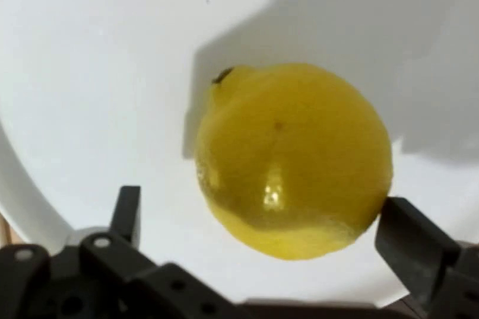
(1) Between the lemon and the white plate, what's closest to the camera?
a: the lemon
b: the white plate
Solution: a
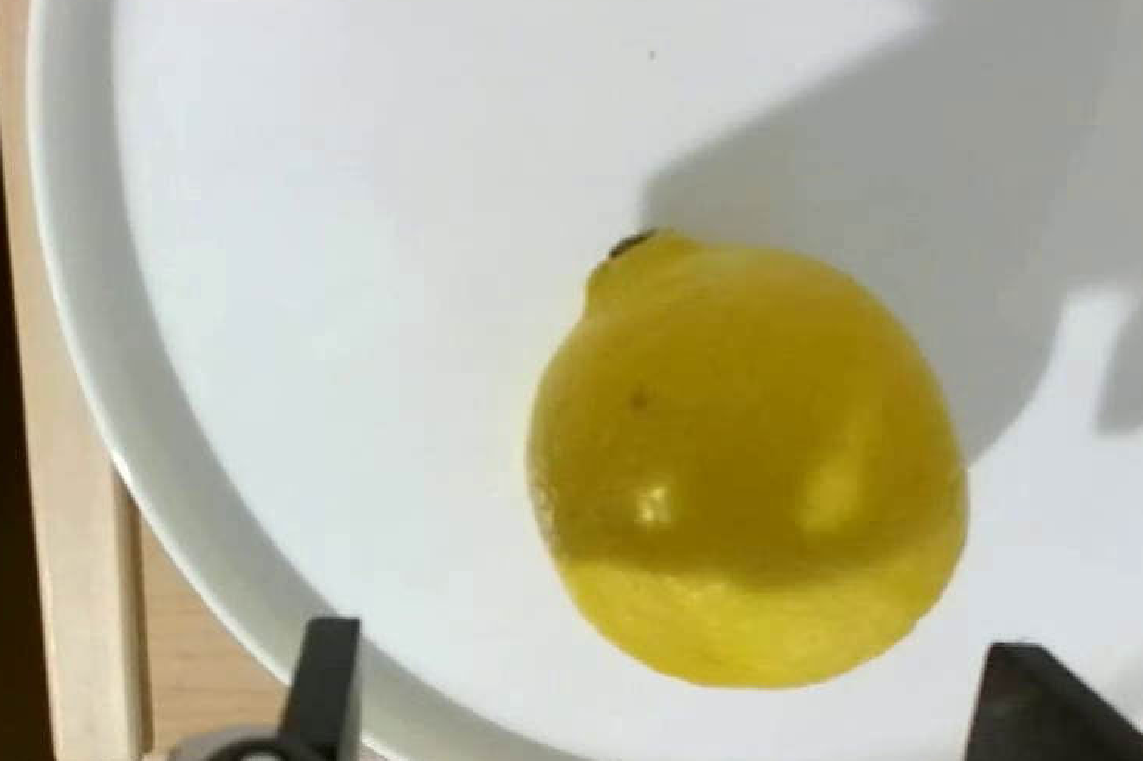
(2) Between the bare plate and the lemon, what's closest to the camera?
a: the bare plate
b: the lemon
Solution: b
